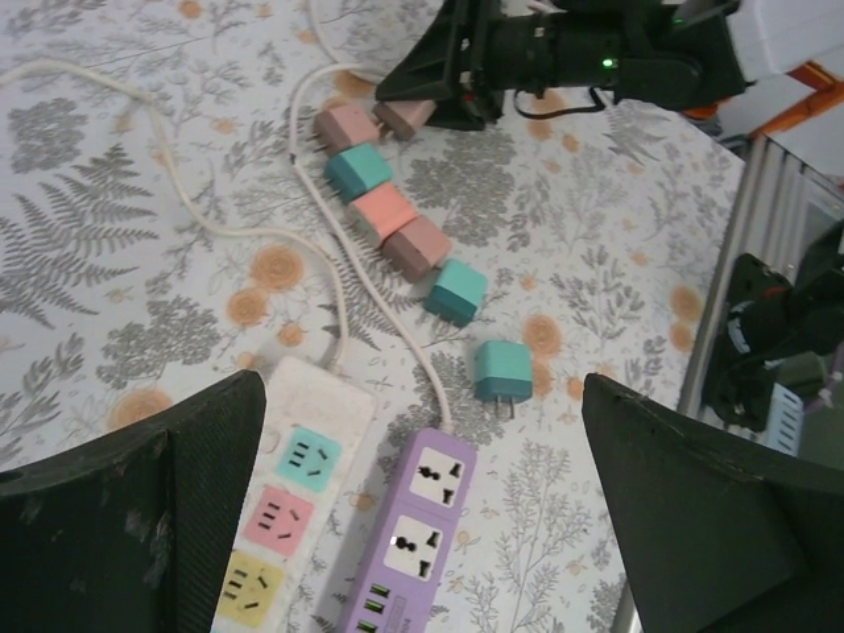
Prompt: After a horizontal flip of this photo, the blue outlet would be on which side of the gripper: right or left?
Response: Right

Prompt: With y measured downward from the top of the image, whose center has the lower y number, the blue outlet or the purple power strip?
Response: The blue outlet

